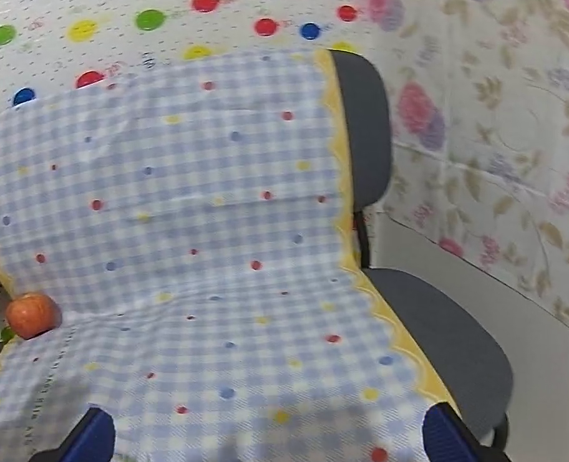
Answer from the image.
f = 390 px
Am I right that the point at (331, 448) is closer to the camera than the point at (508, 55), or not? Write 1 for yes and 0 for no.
1
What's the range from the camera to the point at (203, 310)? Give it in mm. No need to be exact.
approximately 509mm
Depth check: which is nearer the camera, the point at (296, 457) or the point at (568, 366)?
the point at (296, 457)
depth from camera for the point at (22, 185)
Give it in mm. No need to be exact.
approximately 479mm
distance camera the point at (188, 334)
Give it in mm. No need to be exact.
approximately 452mm
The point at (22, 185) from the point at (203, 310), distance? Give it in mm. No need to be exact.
approximately 338mm
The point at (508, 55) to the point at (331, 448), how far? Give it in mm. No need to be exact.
approximately 612mm
